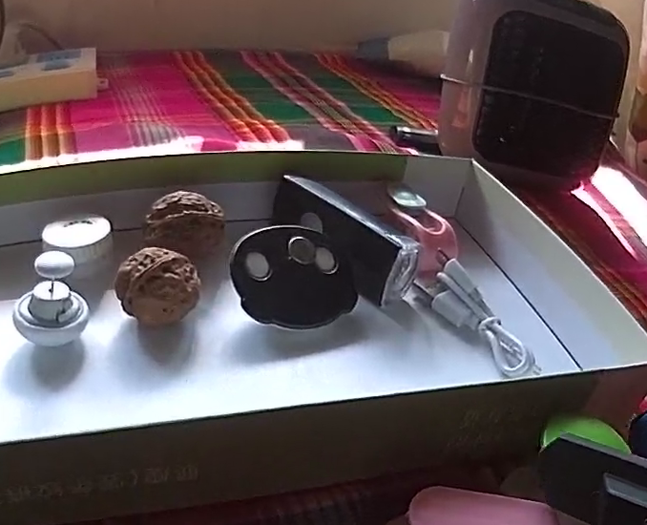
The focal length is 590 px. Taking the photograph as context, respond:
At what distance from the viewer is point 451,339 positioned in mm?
223

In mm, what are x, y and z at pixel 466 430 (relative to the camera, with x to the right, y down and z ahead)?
(41, 46, 159)

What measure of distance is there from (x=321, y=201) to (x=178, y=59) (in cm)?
35.0

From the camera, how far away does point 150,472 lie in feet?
0.42

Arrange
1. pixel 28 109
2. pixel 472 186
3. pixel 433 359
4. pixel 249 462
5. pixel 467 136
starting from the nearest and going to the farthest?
1. pixel 249 462
2. pixel 433 359
3. pixel 472 186
4. pixel 467 136
5. pixel 28 109

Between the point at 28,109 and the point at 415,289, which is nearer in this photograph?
the point at 415,289

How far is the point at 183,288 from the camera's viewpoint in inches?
7.63

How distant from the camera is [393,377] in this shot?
199 millimetres

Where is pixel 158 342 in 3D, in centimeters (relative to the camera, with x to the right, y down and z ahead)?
(-5.6, 2.6, 19.4)

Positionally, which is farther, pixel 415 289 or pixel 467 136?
pixel 467 136

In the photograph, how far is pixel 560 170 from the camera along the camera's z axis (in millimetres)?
364

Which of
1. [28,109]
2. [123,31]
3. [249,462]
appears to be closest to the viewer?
[249,462]

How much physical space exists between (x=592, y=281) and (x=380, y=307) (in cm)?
8.7

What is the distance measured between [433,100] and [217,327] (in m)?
0.39

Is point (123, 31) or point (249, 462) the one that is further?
point (123, 31)

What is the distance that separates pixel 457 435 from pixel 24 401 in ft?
0.43

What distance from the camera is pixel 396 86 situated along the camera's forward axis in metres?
0.54

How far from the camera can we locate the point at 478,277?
264mm

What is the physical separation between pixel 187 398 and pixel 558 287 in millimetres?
159

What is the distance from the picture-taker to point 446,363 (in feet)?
0.69

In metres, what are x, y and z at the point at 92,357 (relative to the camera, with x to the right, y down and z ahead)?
(-0.077, 0.029, 0.183)

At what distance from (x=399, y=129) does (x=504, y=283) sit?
173 millimetres

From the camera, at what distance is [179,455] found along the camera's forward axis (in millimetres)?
127
